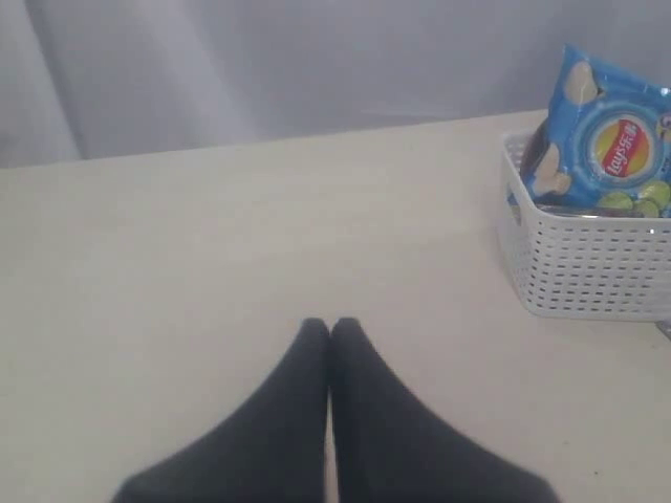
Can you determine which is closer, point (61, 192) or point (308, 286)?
point (308, 286)

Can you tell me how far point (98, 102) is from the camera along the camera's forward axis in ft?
2.148

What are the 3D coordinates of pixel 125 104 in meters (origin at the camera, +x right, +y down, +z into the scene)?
(-0.265, -0.158, 0.661)

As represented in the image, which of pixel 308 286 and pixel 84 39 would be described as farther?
pixel 84 39

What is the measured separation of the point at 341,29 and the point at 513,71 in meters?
0.246

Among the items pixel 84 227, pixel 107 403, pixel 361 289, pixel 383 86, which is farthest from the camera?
pixel 383 86

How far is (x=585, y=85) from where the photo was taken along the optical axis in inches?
13.71

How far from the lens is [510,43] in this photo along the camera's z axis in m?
0.684

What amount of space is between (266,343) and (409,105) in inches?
17.39

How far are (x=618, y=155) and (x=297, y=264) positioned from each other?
269 mm

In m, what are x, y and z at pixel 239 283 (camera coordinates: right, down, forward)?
(-0.083, 0.048, 0.454)

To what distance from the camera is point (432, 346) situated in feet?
1.238

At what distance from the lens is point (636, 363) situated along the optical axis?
13.96 inches

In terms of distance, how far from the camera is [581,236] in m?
0.347

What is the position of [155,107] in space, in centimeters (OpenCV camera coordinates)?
(-22.9, -15.6, 66.8)

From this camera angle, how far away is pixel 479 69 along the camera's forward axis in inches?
27.54

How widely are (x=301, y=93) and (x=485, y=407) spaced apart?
47.9cm

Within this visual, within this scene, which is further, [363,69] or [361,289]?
[363,69]

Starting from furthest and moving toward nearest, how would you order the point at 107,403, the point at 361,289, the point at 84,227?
the point at 84,227, the point at 361,289, the point at 107,403

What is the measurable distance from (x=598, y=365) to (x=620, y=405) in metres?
0.033

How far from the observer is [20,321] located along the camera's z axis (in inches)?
16.99

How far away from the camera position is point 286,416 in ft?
0.244

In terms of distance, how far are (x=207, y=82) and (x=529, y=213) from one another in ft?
1.485
